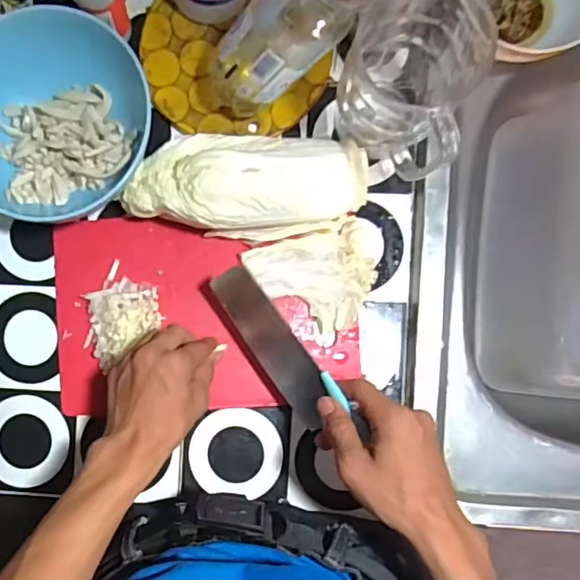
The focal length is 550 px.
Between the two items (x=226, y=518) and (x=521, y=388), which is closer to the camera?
(x=226, y=518)

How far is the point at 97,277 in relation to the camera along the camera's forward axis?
1.616 ft

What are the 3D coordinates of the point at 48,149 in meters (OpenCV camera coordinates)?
(-0.214, -0.124, 0.471)

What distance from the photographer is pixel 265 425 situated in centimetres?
50.3

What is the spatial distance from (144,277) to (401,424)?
25.4cm

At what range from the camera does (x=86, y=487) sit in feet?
1.16

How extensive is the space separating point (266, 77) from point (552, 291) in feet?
0.98

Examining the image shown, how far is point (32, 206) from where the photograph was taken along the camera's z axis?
0.47m

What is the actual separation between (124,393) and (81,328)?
11.6 cm

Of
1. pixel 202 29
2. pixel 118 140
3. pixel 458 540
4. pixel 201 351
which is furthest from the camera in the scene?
pixel 202 29

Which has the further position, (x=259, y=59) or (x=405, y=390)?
(x=405, y=390)

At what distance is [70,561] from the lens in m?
0.32

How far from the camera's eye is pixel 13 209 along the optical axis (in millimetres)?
458

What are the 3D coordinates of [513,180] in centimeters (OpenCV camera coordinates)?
(20.0, -9.7, 59.3)

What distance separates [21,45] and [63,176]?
0.365 feet

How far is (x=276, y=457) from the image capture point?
1.638ft

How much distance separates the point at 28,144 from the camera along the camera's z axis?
46.9cm

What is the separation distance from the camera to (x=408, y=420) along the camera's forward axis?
396 millimetres

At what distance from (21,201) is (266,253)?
0.22m

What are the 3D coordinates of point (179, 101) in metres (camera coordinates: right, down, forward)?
(-0.105, -0.170, 0.518)

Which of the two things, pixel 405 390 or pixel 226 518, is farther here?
pixel 405 390

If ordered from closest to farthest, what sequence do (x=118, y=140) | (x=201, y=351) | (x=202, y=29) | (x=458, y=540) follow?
(x=458, y=540)
(x=201, y=351)
(x=118, y=140)
(x=202, y=29)

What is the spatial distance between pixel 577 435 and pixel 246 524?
412mm
